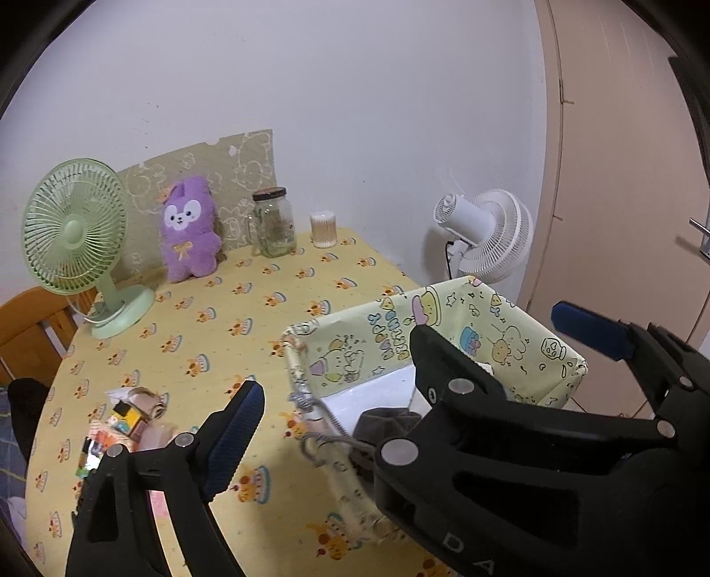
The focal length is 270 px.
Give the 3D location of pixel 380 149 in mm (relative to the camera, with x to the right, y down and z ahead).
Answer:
(58, -427, 637)

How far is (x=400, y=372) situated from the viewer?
275 mm

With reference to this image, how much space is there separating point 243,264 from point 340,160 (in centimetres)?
35.3

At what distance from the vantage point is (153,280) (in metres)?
0.509

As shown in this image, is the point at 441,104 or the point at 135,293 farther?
the point at 441,104

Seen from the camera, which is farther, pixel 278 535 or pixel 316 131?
pixel 316 131

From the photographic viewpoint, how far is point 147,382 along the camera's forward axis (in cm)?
27.6

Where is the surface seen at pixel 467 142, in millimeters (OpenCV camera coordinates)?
(354, -542, 711)

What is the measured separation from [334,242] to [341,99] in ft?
1.227

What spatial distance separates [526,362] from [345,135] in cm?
63.9

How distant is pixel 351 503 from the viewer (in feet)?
0.335

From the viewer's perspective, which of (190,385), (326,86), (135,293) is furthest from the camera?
(326,86)

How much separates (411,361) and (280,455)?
0.525 feet

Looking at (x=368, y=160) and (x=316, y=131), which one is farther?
(x=368, y=160)

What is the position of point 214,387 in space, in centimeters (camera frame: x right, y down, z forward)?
(-16.8, 8.9, 27.8)

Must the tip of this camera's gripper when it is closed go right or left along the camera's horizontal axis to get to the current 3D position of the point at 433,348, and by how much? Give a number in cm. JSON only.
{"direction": "right", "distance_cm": 2.7}

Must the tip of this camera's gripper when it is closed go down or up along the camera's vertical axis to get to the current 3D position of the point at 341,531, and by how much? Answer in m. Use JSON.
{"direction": "down", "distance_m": 0.134}

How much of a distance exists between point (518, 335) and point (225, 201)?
63.7 cm

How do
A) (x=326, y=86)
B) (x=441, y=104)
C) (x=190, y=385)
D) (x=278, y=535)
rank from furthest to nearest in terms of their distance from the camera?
(x=441, y=104) → (x=326, y=86) → (x=190, y=385) → (x=278, y=535)

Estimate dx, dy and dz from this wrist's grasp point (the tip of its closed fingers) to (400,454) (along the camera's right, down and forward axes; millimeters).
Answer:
(9, -4, -78)

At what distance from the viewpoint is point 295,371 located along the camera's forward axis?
168 millimetres

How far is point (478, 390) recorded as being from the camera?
6.6 cm

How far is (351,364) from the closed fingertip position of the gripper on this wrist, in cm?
11.3

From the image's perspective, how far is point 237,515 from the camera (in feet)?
0.531

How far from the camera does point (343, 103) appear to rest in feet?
1.748

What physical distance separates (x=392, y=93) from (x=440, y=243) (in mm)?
515

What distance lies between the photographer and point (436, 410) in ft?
0.215
